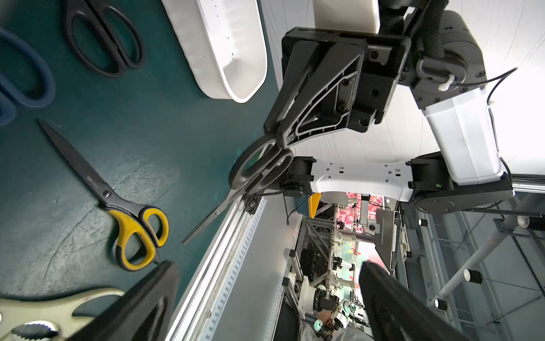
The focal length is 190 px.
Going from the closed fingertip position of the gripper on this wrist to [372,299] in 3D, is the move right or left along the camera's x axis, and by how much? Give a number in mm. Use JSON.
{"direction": "right", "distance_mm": 46}

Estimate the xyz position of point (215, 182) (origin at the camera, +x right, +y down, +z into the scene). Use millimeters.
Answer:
(-101, 30, 354)

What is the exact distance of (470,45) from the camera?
0.186 m

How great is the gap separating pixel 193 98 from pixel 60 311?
260 mm

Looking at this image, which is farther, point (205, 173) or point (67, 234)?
point (205, 173)

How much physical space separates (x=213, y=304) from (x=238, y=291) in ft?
0.330

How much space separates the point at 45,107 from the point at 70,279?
0.145 m

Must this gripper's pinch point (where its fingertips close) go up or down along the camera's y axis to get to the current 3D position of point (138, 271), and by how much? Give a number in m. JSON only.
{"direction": "down", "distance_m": 0.072}

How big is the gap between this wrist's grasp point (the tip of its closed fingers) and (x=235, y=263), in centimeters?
37.8

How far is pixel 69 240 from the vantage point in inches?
6.87

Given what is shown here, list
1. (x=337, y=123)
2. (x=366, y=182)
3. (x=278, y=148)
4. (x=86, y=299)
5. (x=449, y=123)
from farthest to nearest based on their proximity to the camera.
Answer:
(x=366, y=182), (x=449, y=123), (x=86, y=299), (x=337, y=123), (x=278, y=148)

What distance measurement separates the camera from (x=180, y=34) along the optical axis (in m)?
0.254

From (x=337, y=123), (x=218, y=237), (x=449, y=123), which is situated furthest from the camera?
(x=218, y=237)

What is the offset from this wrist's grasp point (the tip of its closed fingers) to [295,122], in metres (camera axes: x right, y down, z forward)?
(0.018, -0.077, 0.034)

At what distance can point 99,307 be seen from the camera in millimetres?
198

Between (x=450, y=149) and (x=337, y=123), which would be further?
(x=450, y=149)

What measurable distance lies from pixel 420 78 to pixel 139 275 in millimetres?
386

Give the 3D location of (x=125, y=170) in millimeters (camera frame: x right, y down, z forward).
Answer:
(-162, 6, 214)

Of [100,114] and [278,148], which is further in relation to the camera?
[100,114]

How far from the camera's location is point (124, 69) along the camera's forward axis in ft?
0.653

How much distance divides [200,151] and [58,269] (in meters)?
0.197

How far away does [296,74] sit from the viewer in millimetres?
132

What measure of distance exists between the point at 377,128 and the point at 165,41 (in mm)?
642

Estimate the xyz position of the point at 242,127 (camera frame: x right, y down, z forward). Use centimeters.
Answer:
(-6.1, -7.9, 43.2)

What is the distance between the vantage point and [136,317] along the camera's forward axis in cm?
6.7

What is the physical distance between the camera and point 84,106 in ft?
0.585

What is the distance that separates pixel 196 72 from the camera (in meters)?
0.281
